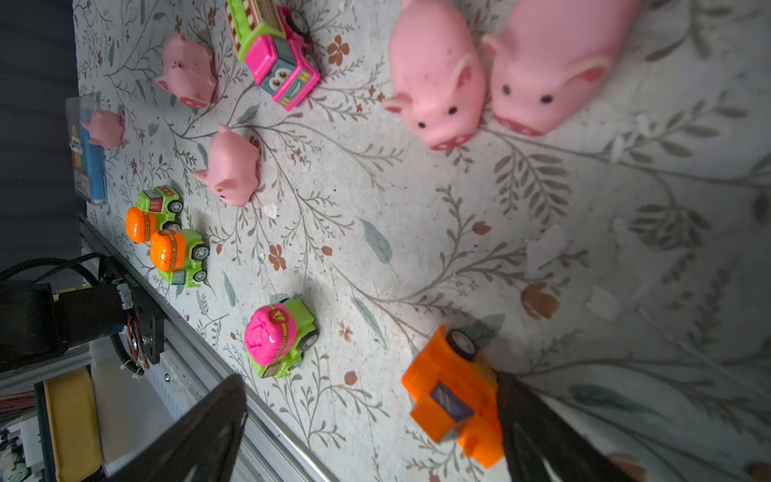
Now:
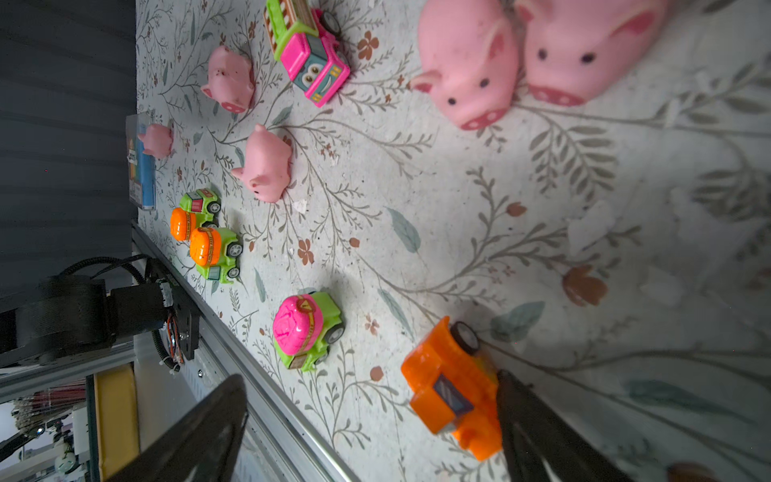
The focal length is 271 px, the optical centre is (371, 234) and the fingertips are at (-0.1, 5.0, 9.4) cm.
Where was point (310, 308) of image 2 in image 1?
[283, 319]
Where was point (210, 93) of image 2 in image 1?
[166, 86]
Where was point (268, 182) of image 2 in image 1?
[235, 187]
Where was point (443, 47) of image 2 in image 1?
[413, 72]
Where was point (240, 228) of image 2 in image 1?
[206, 230]
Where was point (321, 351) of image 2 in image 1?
[295, 358]
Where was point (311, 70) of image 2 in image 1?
[278, 74]
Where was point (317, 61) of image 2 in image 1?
[285, 66]
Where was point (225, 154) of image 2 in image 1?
[186, 149]
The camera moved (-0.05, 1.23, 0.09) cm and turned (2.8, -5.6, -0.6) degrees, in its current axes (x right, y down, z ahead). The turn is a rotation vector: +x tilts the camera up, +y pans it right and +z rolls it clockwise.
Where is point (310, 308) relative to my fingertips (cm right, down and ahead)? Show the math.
In image 1: (283, 319)
Lens distortion: small
With the camera's turn undone = (283, 319) rotated by (-2.8, 5.6, 0.6) degrees = (309, 331)
Shift in y = 331 − 308 = 23 px
Pixels from centre = 331 − 234 = 97 px
Depth = (focal length × move down − pixels from centre × move ahead) / shift = (271 × 1.23 − 97 × 0.09) / 23 = (333.33 − 8.73) / 23 = 324.6 / 23 = 14.1 cm
Right of the camera ≈ -3.2 cm
Down from the camera ≈ 3.6 cm
Offset = (right, down, depth) − fingertips = (-3.2, 3.6, 14.1) − (-0.1, 5.0, 9.4) = (-3.1, -1.4, 4.7) cm
Would closing now pinch that exact spot? no
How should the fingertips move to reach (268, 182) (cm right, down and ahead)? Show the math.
In image 1: (235, 187)
Lens distortion: small
With the camera's turn undone = (235, 187) rotated by (-2.8, 5.6, 0.6) degrees = (268, 201)
Shift in y = 201 − 182 = 19 px
Pixels from centre = 201 − 234 = -33 px
Depth = (focal length × move down − pixels from centre × move ahead) / shift = (271 × 1.23 − (-33) × 0.09) / 19 = (333.33 − (-2.97)) / 19 = 336.3 / 19 = 17.7 cm
Right of the camera ≈ -6.7 cm
Down from the camera ≈ -3.2 cm
Offset = (right, down, depth) − fingertips = (-6.7, -3.2, 17.7) − (-0.1, 5.0, 9.4) = (-6.6, -8.2, 8.3) cm
Would closing now pinch that exact spot? no
